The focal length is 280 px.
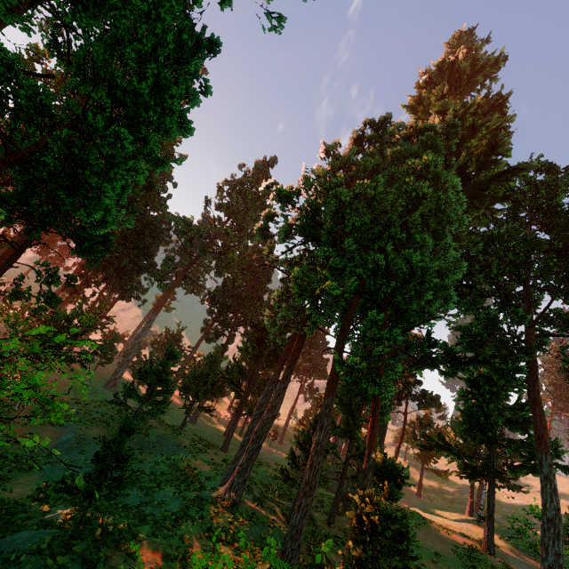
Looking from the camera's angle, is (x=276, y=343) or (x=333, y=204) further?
(x=276, y=343)

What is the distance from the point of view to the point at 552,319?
21.8 metres

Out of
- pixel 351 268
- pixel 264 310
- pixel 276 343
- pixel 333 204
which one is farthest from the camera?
pixel 264 310

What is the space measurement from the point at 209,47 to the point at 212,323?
43.4 metres

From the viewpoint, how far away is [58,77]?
118ft

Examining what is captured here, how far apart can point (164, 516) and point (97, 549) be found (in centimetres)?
469

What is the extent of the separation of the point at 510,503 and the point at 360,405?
5260 centimetres

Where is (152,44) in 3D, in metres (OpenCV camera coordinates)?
(-6.56, -11.90, 14.13)

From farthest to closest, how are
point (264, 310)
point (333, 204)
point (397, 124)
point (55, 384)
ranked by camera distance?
point (264, 310), point (397, 124), point (333, 204), point (55, 384)

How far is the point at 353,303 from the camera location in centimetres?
1769

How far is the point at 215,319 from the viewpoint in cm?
4859

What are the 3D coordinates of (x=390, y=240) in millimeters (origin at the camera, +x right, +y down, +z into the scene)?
(6920, -2867, 18531)

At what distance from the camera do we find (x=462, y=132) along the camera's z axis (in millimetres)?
31219

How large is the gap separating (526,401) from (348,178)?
27.3 meters

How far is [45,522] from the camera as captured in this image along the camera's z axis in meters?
10.9

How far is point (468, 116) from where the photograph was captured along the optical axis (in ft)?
98.9

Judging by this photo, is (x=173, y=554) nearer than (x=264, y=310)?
Yes

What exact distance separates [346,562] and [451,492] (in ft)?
201

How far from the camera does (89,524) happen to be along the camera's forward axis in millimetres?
10891

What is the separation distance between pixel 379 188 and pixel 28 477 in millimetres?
27170

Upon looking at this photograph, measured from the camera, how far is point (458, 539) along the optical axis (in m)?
24.6

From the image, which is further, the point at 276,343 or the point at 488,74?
the point at 488,74

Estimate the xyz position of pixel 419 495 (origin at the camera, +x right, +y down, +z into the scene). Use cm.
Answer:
(2246, 3521, 4744)
